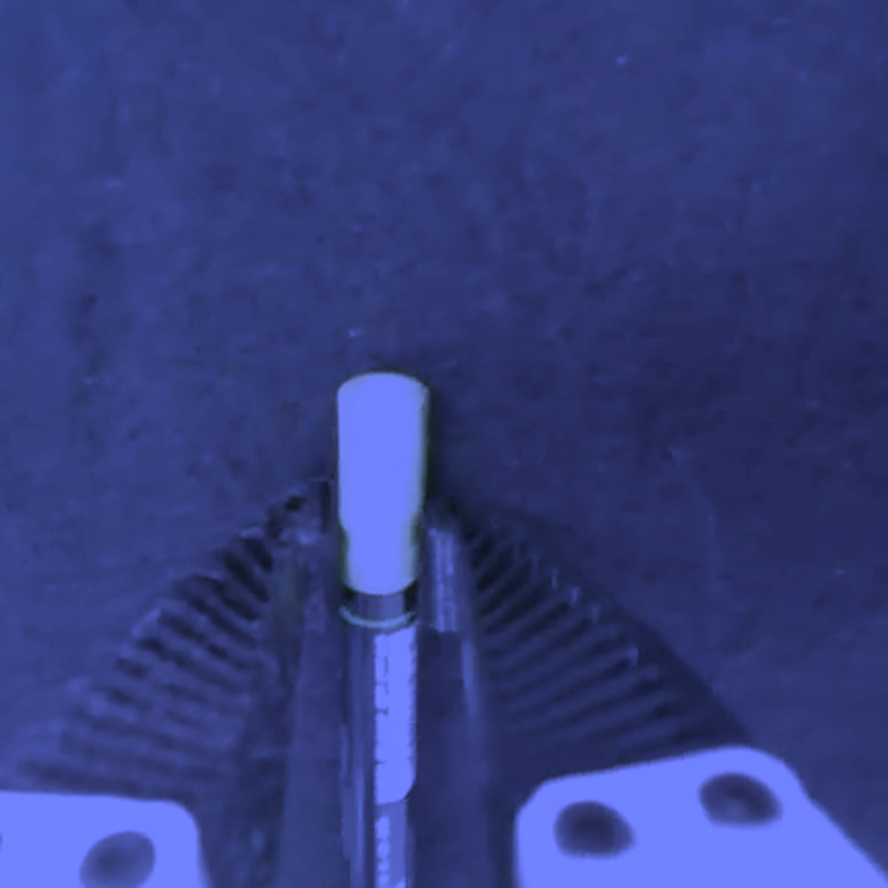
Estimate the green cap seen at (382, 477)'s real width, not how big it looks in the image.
0.011 m.
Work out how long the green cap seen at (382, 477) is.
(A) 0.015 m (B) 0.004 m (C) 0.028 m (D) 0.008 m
(C)
